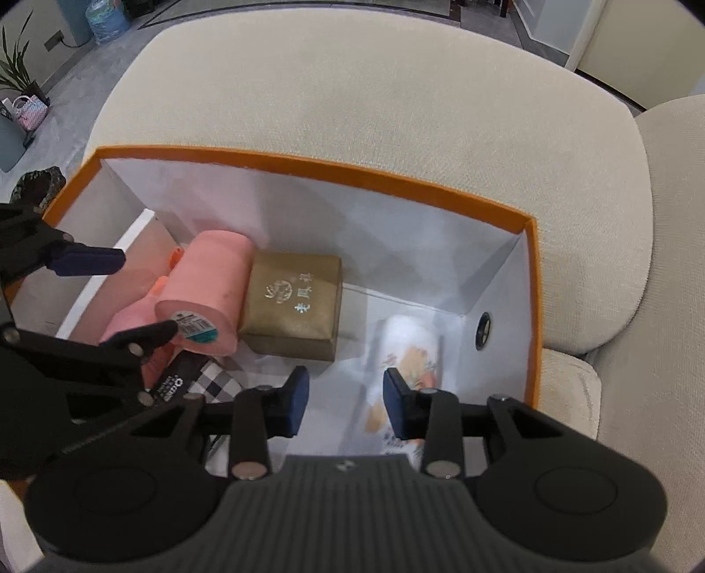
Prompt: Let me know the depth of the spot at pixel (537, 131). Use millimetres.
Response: 206 millimeters

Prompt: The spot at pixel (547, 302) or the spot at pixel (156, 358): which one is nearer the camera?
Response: the spot at pixel (156, 358)

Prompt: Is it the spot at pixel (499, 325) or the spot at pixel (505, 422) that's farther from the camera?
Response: the spot at pixel (499, 325)

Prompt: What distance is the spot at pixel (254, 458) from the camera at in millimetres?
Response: 61 millimeters

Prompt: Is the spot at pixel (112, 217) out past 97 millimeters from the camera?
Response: yep

